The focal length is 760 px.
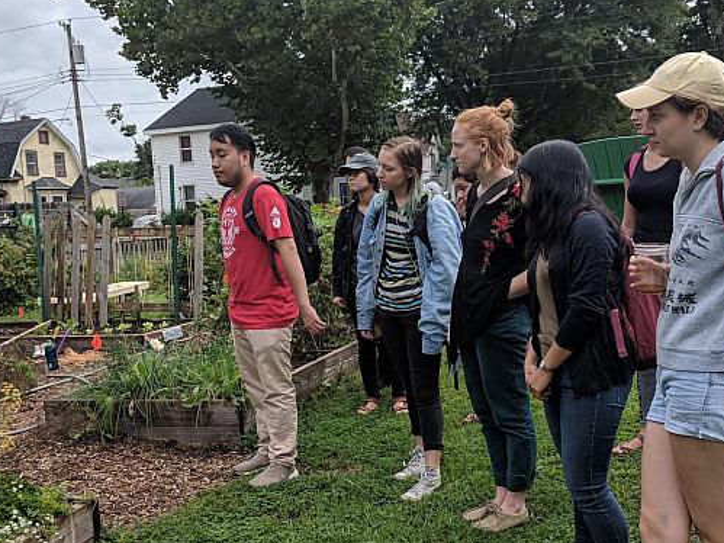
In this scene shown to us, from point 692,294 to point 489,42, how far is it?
1392 inches

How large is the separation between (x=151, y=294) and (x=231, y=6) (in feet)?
53.9

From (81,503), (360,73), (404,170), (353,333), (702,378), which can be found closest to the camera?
(702,378)

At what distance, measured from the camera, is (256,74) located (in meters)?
26.9

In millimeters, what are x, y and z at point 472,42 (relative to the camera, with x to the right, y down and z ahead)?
(4941, -10199, 34790)

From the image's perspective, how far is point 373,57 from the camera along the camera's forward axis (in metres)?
26.5

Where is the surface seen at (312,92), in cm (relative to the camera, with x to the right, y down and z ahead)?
(-174, -625, 2708)

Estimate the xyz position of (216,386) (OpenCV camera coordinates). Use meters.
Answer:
(-1.08, 0.86, 5.58)

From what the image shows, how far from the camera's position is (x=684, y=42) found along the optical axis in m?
40.3

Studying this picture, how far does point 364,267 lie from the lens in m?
5.06

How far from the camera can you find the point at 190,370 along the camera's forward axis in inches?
226

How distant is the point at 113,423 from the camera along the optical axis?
5.53m

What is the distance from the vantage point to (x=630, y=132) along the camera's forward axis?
1526 inches

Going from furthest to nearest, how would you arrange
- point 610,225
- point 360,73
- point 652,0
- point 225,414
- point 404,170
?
1. point 652,0
2. point 360,73
3. point 225,414
4. point 404,170
5. point 610,225

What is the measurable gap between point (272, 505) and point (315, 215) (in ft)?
19.0

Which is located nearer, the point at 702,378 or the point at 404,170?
the point at 702,378

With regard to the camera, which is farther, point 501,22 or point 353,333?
point 501,22

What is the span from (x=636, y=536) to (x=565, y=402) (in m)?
1.24

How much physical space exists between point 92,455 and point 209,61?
79.0ft

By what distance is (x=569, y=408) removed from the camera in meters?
2.81

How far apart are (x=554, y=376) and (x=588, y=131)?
37.0m

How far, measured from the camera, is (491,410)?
3806mm

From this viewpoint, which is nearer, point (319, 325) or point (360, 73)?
point (319, 325)
